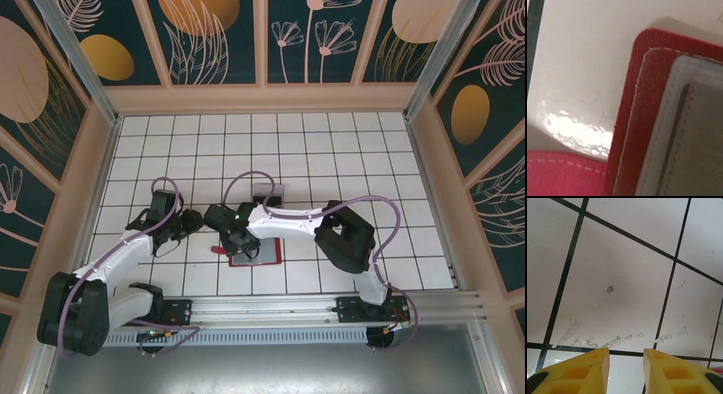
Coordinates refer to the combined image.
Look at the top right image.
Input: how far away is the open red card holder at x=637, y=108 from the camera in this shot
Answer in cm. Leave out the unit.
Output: 10.2
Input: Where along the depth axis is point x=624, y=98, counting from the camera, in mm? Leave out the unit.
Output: 103
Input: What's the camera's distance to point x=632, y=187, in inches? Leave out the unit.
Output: 4.1
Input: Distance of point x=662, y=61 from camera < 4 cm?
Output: No
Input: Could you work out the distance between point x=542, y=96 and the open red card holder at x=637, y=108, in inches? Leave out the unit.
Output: 1.1
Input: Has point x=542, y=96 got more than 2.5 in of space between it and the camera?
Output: Yes
